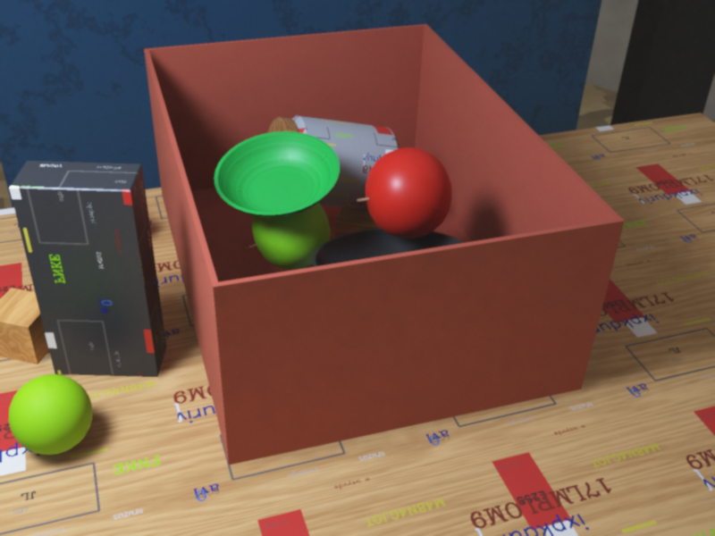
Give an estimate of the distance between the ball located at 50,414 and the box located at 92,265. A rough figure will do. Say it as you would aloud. four inches
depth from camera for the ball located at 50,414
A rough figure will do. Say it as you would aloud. twenty-four inches
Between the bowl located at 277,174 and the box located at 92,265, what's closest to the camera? the box
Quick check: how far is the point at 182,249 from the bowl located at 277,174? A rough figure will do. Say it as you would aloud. four inches
